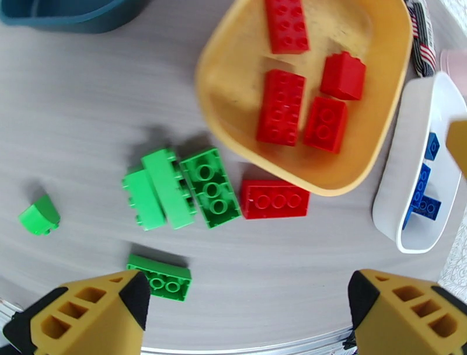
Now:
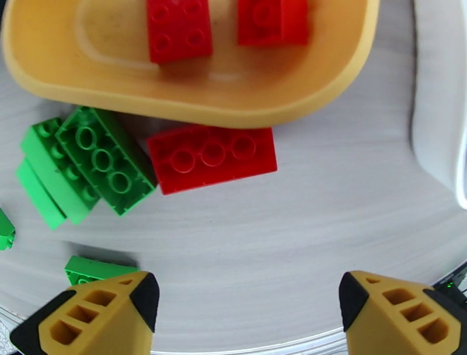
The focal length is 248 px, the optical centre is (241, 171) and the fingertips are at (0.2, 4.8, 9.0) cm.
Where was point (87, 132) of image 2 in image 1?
[206, 169]
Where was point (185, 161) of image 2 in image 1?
[263, 202]
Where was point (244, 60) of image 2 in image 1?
[301, 150]
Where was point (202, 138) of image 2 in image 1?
[276, 192]
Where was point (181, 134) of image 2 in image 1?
[266, 187]
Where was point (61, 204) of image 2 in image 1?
[168, 214]
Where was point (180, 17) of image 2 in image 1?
[286, 122]
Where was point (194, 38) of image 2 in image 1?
[289, 137]
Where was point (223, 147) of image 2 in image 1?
[285, 199]
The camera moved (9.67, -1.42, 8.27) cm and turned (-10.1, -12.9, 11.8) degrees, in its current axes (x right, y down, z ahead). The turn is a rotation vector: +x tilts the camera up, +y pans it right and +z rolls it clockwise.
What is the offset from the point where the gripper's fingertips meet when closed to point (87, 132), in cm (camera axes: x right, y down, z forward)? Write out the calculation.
Same point in image 1: (206, 169)
Lens distortion: too large to triangulate
Depth ≈ 11.5 cm
Right of the camera ≈ -8.6 cm
Down from the camera ≈ -2.2 cm
From the fingertips = (right, down, depth) - fingertips = (-8.6, -2.2, 11.5) - (0.2, 4.8, 9.0) = (-8.8, -7.0, 2.5) cm
Between the fingers? no
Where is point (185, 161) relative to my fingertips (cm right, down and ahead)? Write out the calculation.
Same point in image 1: (263, 202)
Lens distortion: small
Corrected for the turn = (263, 202) rotated by (10.1, 12.9, -11.8) degrees = (323, 147)
Parallax in x = 323 - 185 = 138 px
Pixels from centre = 323 - 241 = 82 px
Depth = (focal length * move right - pixels from centre * move ahead) / parallax = (248 * 9.67 - 82 * 8.27) / 138 = (2398.16 - 678.14) / 138 = 1720.02 / 138 = 12.5 cm
Right of the camera = (x - centre x) * depth / focal length = (185 - 241) * 12.5 / 248 = -2.8 cm
Down from the camera = (y - centre y) * depth / focal length = (161 - 171) * 12.5 / 248 = -0.5 cm
From the fingertips = (right, down, depth) - fingertips = (-2.8, -0.5, 12.5) - (0.2, 4.8, 9.0) = (-3.0, -5.3, 3.5) cm
Between the fingers? no
